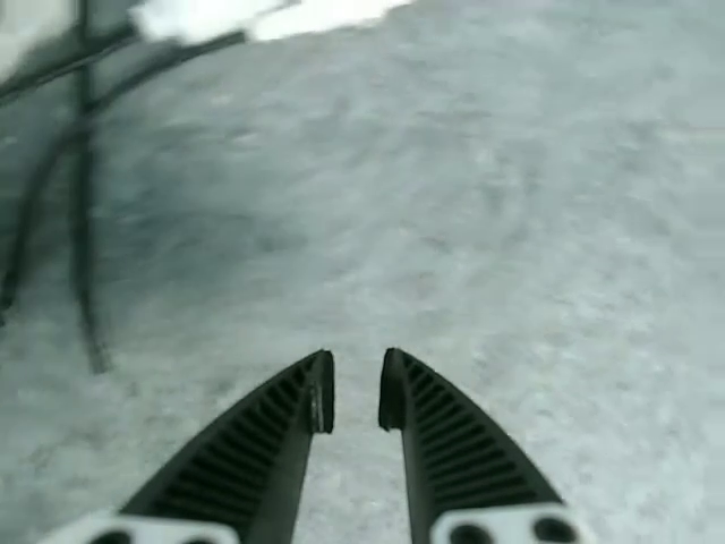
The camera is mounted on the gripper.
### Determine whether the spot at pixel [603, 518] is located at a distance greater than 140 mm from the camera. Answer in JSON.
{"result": true}

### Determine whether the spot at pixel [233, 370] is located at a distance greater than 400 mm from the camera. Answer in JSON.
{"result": false}

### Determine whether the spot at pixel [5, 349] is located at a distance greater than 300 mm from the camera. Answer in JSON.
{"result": false}

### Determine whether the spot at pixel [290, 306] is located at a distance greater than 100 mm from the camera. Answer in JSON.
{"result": true}

